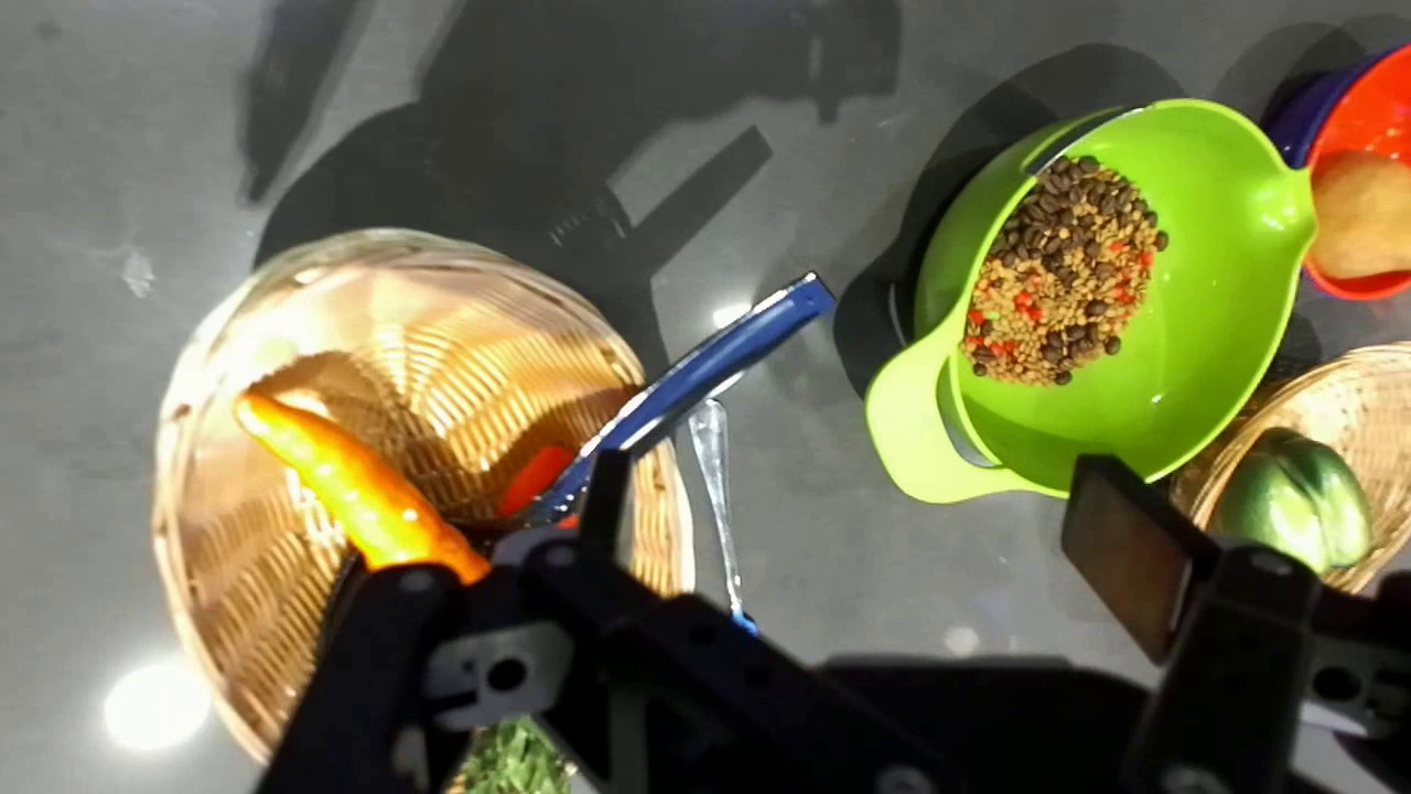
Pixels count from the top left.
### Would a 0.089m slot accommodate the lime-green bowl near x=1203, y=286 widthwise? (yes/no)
no

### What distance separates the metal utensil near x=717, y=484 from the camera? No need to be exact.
0.44m

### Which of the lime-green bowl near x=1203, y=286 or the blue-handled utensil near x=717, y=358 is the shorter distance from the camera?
the blue-handled utensil

